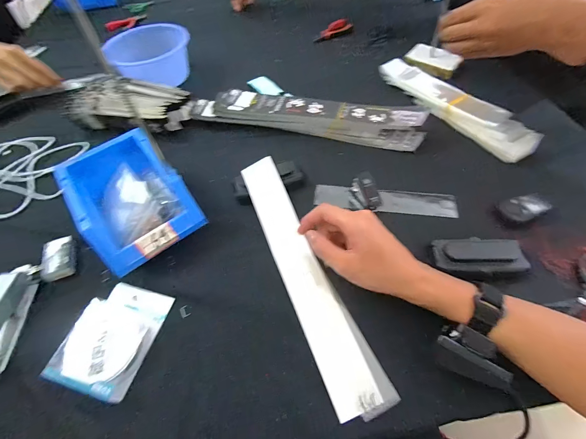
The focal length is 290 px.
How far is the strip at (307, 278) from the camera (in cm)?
36.9
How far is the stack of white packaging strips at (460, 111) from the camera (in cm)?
52.3
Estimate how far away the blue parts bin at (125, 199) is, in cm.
40.1
